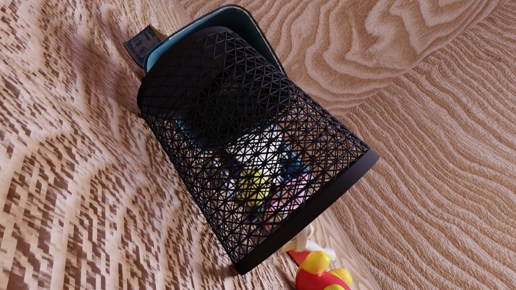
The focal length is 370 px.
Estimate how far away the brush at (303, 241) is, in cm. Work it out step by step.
Edge pixels: (305, 227), (334, 261)
Actual size parallel to the image plane: about 8.2 cm
Size in pixels = sqrt((334 - 305)^2 + (261 - 227)^2) = 45 px
Depth = focal length * actual size / size in pixels = 370 * 8.2 / 45 = 67.4 cm
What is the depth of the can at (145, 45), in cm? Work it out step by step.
Edge pixels: (155, 28), (132, 58)
Actual size parallel to the image plane: about 6.8 cm
Size in pixels = sqrt((155 - 132)^2 + (58 - 28)^2) = 38 px
Depth = focal length * actual size / size in pixels = 370 * 6.8 / 38 = 66.2 cm
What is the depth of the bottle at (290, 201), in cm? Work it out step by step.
Edge pixels: (263, 220), (310, 176)
Actual size parallel to the image plane: about 14.3 cm
Size in pixels = sqrt((310 - 263)^2 + (220 - 176)^2) = 64 px
Depth = focal length * actual size / size in pixels = 370 * 14.3 / 64 = 82.7 cm
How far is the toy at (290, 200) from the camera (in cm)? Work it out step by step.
Edge pixels: (261, 221), (311, 175)
Actual size parallel to the image plane: about 13.3 cm
Size in pixels = sqrt((311 - 261)^2 + (221 - 175)^2) = 68 px
Depth = focal length * actual size / size in pixels = 370 * 13.3 / 68 = 72.4 cm
